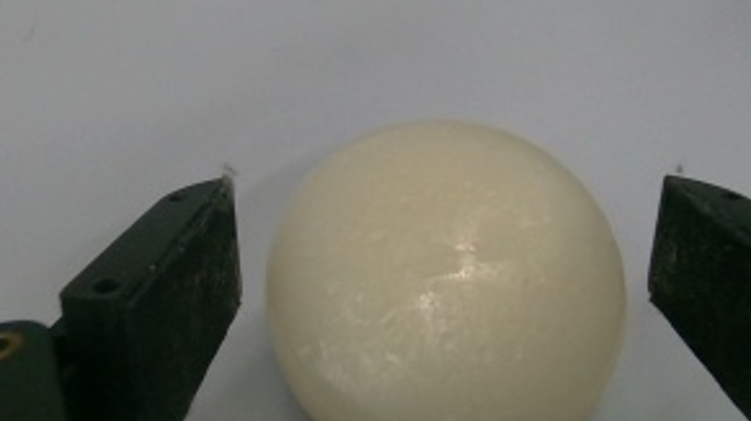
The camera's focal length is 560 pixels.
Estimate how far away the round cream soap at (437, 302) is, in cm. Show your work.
Actual size ≈ 6.3 cm
Endpoints: (269, 302), (623, 302)
Size in the image = 623 − 269 = 354 px
Depth = focal length × actual size / size in the image = 560 × 6.3 / 354 = 10.0 cm
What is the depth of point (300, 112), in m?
0.155
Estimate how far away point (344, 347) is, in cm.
9.2
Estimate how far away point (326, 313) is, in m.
0.095
